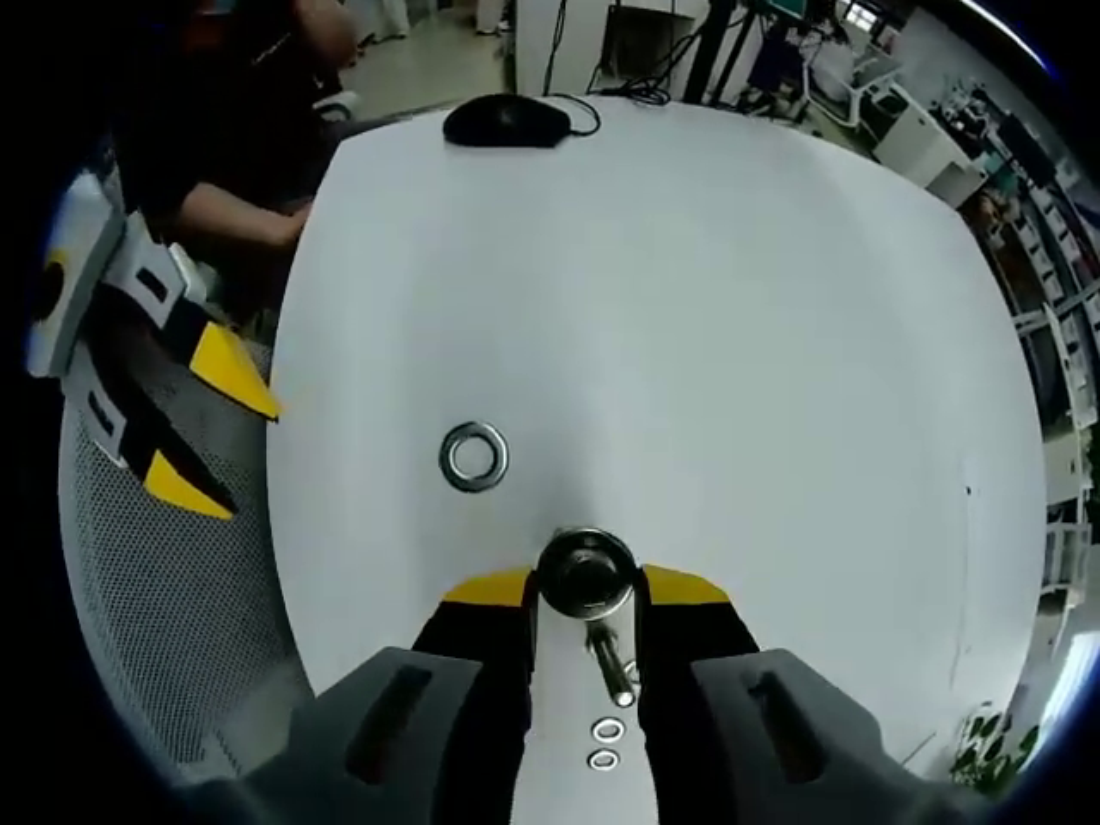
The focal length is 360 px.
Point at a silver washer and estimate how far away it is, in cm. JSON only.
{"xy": [468, 430], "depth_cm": 18.3}
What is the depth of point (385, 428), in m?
0.181
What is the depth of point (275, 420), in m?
0.116
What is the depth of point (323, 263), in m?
0.208
